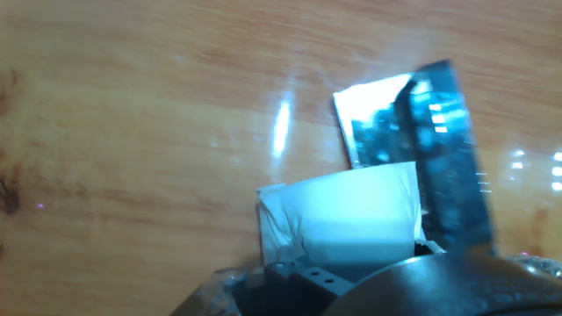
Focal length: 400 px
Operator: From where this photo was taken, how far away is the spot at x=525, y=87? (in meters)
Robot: 0.347 m
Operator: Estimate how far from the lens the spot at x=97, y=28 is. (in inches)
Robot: 13.3 in
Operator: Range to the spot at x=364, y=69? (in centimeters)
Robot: 34.3 cm
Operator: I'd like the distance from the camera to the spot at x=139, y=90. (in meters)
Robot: 0.336 m
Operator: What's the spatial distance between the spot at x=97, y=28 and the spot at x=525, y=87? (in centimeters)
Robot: 37.1 cm
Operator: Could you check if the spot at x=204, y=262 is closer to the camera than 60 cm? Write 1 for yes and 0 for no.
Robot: 1
